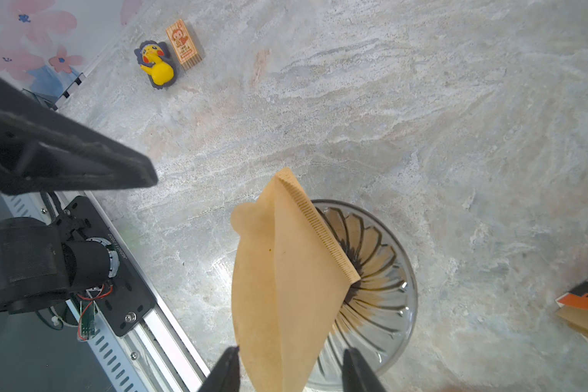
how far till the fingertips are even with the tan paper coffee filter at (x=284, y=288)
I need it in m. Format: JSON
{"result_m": 0.045}
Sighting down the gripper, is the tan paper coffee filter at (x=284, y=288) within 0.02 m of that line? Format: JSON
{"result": true}
